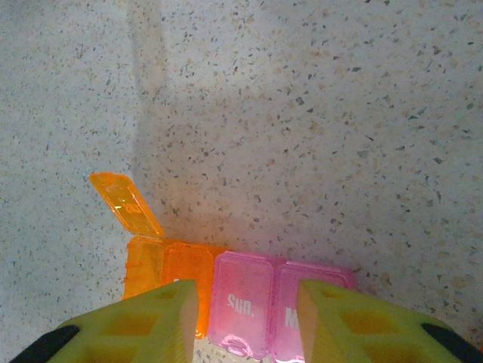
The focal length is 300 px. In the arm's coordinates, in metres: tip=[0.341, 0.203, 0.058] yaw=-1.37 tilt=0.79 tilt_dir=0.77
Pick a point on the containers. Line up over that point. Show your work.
Containers: pixel (241, 299)
Where the gripper would land: (274, 284)
Error right in the image ≈ -0.015 m
Error up in the image ≈ -0.006 m
Image right, in the arm's axes = (cos(yaw), sin(yaw)) = (cos(-1.37), sin(-1.37)) = (0.199, -0.980)
Image up, in the arm's axes = (-sin(yaw), cos(yaw)) = (0.980, 0.199)
Move = error right * image right + error up * image up = -0.015 * (0.199, -0.980) + (-0.006) * (0.980, 0.199) = (-0.009, 0.014) m
Target = tip + move = (0.341, 0.203) + (-0.009, 0.014) = (0.332, 0.217) m
Distance to move = sqrt((-0.009)^2 + 0.014^2) = 0.017 m
Lined up already (within 0.02 m)? 0.017 < 0.02, so yes
